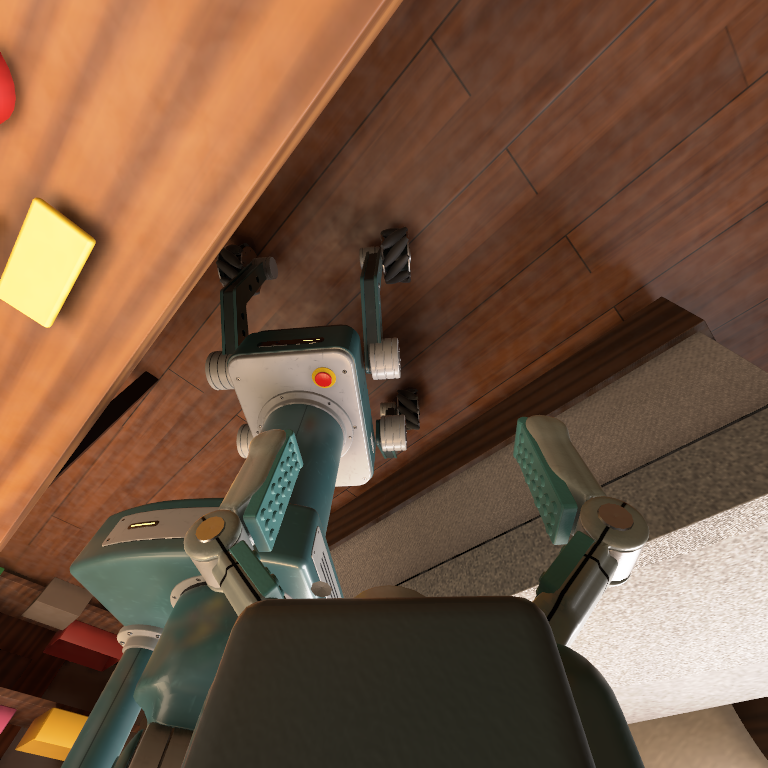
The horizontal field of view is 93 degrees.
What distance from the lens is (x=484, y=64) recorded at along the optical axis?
31.34 inches

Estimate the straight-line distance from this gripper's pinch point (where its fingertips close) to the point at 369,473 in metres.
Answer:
0.762

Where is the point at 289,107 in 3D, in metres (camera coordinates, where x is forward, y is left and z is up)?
(0.272, 0.071, 0.208)

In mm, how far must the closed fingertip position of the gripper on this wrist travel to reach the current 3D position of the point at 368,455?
726

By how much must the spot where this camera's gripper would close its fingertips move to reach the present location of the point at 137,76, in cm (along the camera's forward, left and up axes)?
(14.7, 18.8, 24.4)

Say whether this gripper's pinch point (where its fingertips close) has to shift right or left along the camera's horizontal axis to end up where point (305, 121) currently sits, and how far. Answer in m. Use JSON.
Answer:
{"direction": "left", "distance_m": 0.070}

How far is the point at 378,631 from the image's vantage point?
0.110 feet

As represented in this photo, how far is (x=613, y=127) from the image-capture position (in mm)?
848

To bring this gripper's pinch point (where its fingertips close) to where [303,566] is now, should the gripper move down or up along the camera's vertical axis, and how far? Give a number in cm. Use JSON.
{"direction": "down", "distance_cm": 18.7}

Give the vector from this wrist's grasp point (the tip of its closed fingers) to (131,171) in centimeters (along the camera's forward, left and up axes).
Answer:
(18.0, 21.6, 19.4)

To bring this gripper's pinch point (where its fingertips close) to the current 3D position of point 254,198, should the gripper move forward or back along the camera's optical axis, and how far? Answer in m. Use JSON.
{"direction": "forward", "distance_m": 0.217}

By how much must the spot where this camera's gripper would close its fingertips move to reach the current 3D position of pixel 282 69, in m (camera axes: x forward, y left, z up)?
(0.142, 0.080, 0.245)

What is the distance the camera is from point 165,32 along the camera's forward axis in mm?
252

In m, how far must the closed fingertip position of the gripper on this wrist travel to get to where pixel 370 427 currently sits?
0.752

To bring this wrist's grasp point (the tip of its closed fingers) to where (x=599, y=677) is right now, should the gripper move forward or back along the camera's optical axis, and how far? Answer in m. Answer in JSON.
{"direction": "back", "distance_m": 0.071}

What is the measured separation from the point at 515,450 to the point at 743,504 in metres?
0.764

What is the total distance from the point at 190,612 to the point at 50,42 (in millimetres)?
511

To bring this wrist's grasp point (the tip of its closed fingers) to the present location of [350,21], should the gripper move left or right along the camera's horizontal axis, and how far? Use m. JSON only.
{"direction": "left", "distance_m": 0.029}

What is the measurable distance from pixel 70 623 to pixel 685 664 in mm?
2906

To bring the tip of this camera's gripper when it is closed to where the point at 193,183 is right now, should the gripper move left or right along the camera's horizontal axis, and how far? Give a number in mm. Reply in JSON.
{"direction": "left", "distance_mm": 166}
